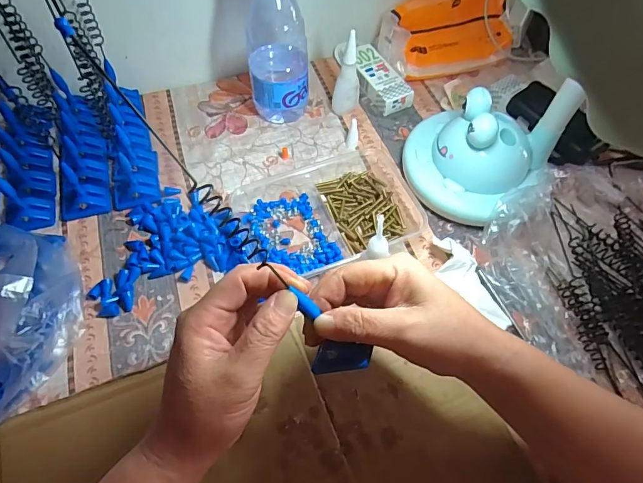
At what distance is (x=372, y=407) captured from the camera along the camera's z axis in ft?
1.105

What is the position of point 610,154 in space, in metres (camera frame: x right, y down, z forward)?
(0.328, -0.099, 0.485)

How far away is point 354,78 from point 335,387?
0.330 metres

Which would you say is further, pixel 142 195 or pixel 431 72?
pixel 431 72

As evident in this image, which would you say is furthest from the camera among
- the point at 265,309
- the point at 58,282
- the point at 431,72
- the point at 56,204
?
the point at 431,72

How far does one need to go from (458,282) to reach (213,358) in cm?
22.2

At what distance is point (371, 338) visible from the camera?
9.62 inches

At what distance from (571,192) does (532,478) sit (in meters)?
0.287

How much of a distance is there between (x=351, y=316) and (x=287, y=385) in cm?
12.6

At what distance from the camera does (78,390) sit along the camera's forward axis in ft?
1.101

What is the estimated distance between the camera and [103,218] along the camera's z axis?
0.425 m

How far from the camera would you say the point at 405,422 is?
1.086 feet

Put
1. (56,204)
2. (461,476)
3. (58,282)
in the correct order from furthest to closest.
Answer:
(56,204)
(58,282)
(461,476)

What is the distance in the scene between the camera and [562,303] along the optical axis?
384 mm

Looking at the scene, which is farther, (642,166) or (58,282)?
(642,166)

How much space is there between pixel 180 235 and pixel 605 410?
35.8 cm

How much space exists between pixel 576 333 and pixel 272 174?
12.82 inches

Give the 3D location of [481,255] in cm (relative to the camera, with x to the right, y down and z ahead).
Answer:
(15.6, 1.4, 41.3)

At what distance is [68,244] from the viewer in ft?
1.316

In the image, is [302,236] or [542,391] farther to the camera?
[302,236]

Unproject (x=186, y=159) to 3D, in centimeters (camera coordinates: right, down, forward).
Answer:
(-14.9, -9.1, 47.0)

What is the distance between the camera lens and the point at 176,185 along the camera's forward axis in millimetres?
446

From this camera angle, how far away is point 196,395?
0.221 meters
